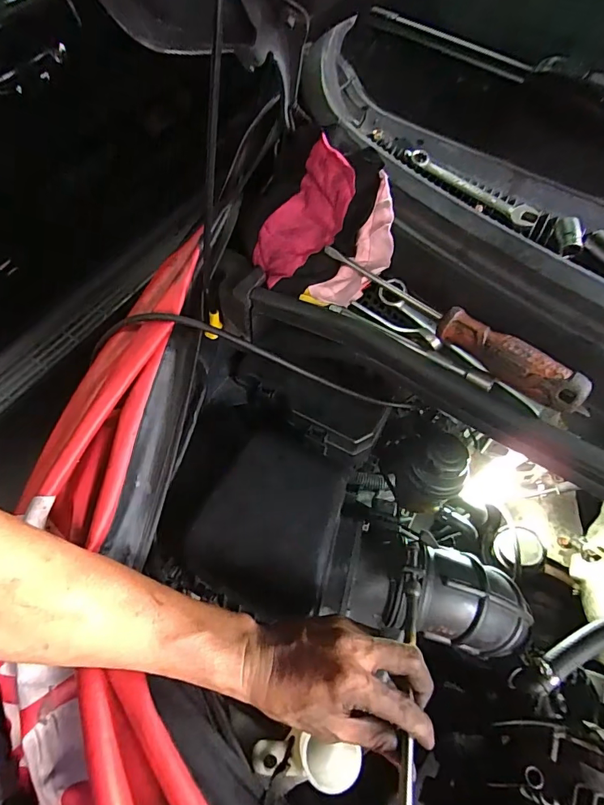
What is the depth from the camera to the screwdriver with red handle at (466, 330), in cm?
33.1
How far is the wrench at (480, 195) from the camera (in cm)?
38.0
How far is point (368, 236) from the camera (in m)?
0.360
